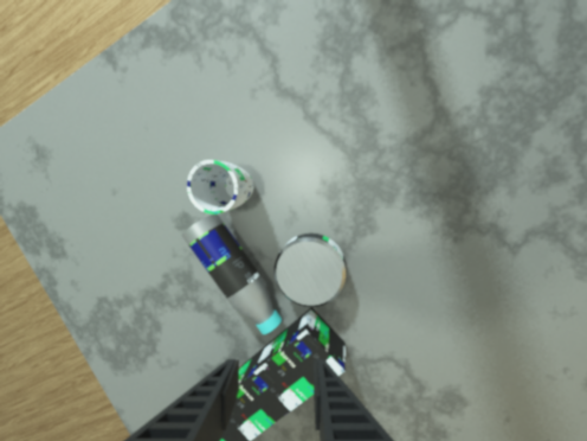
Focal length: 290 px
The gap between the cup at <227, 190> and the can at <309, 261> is 2.7 in.
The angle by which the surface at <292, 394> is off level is 0 degrees.
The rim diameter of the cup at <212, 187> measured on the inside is 1.9 in.
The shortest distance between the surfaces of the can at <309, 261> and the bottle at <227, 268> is 0.6 in.
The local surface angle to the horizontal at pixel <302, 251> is 0 degrees.
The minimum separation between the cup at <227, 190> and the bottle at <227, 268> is 0.6 in.
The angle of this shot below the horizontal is 77 degrees.
